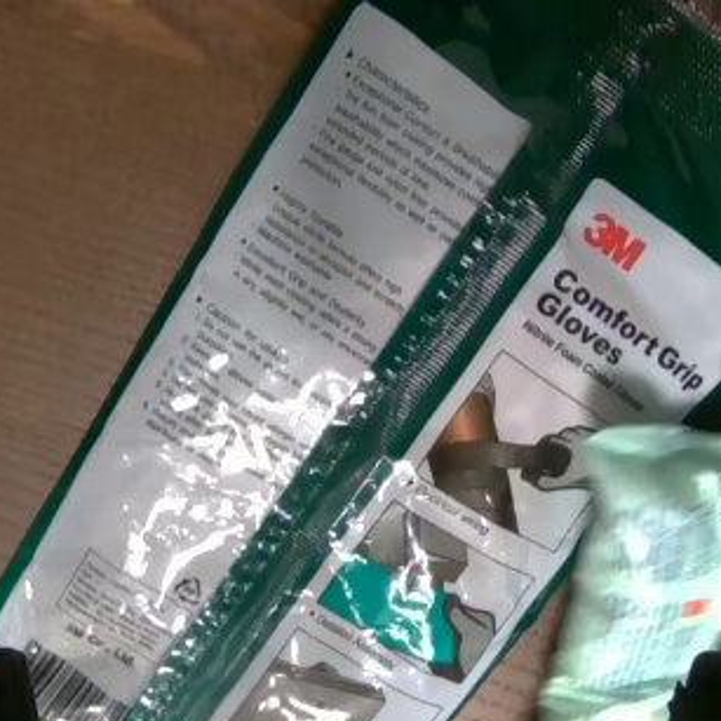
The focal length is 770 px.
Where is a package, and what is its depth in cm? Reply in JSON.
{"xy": [548, 203], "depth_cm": 19.0}
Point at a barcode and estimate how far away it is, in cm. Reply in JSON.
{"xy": [78, 712], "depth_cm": 24.1}
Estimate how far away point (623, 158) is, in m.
0.187
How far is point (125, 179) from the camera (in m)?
0.197
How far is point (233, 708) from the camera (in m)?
0.232
